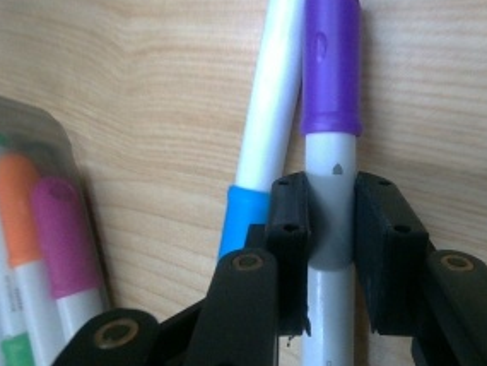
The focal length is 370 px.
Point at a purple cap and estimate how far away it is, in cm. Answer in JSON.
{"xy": [330, 103], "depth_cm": 8.6}
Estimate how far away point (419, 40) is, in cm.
10.9
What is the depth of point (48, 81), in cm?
17.0
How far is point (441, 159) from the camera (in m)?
0.107
